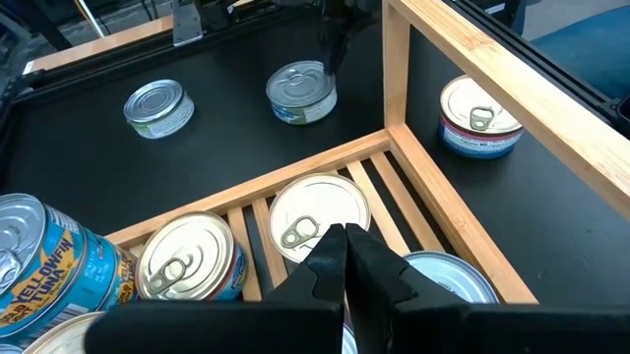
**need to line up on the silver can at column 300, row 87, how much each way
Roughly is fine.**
Left 3 centimetres, up 3 centimetres.

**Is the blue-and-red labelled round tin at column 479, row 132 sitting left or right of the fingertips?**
Right.

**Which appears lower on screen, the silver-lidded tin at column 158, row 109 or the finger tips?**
The finger tips.

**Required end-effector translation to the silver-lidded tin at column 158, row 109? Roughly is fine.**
Left 22 centimetres, up 0 centimetres, forward 32 centimetres.

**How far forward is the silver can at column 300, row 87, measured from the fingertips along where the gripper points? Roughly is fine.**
About 30 centimetres.

